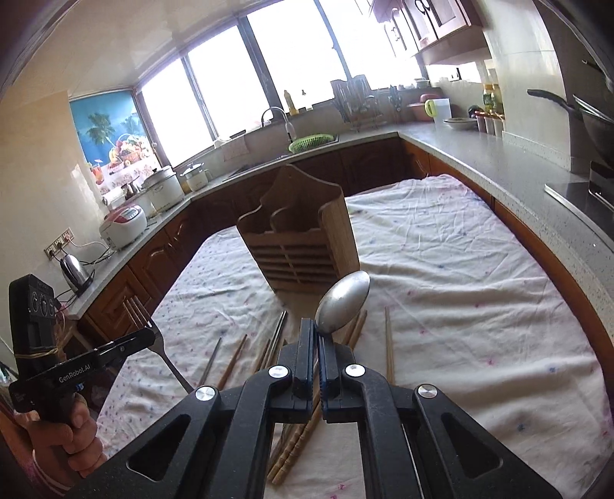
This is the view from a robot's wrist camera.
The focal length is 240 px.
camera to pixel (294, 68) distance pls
136.3 centimeters
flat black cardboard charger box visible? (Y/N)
N
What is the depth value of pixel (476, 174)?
39.0 centimeters
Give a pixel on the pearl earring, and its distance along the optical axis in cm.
No pearl earring in view, so I can't say.
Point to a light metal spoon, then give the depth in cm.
(343, 301), 10.5 centimeters
